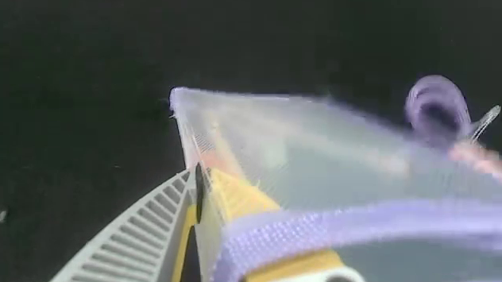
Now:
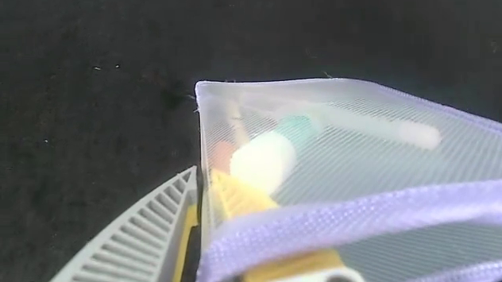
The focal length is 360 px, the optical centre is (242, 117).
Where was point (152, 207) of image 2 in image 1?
on the gripper
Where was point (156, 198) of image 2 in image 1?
on the gripper
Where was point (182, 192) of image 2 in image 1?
on the gripper
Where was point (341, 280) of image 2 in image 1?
on the gripper
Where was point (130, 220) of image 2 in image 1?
on the gripper
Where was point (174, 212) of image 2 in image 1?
on the gripper
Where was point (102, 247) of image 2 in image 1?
on the gripper
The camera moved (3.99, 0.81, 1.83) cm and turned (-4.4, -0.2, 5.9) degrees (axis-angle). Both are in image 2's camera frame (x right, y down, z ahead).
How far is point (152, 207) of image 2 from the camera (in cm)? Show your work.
Same point in image 1: it moves with the camera, so can't triangulate
Depth ≈ 10.9 cm
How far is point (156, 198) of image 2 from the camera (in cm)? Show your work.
Same point in image 1: it moves with the camera, so can't triangulate
Depth ≈ 11.4 cm
